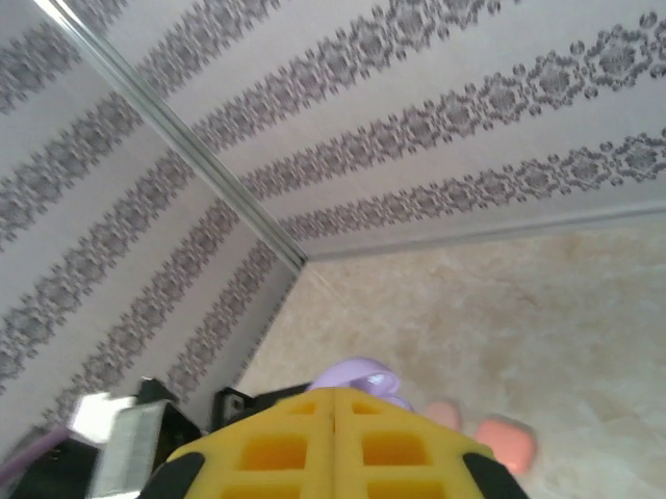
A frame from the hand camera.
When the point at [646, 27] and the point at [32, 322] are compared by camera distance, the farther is the point at [32, 322].
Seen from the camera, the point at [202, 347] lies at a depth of 82.0 centimetres.
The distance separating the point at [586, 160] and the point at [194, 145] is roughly 68.5 centimetres.
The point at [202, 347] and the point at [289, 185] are 37.0 centimetres apart.
